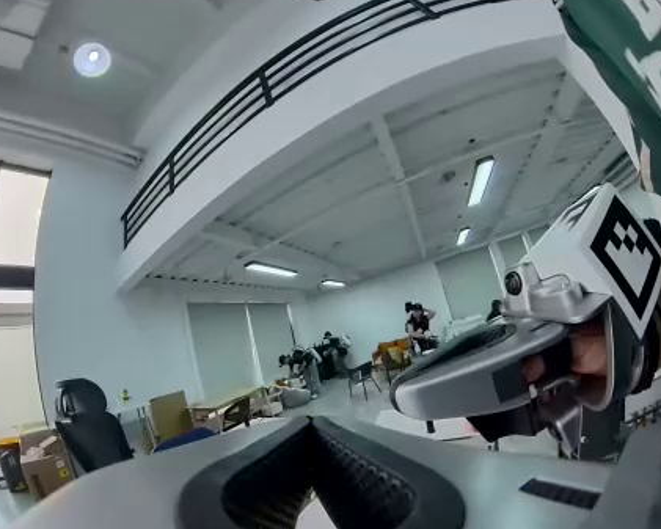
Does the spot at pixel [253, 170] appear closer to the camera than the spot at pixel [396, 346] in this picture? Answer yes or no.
Yes.

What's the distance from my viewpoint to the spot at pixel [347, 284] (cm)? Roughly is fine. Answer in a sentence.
The spot at pixel [347, 284] sits 524 cm from the camera.

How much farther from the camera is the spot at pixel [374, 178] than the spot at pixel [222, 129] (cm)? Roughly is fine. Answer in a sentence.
Along the optical axis, the spot at pixel [374, 178] is offset behind the spot at pixel [222, 129] by 51 cm.

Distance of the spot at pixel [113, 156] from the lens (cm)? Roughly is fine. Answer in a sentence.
Looking through the camera, the spot at pixel [113, 156] is about 285 cm away.

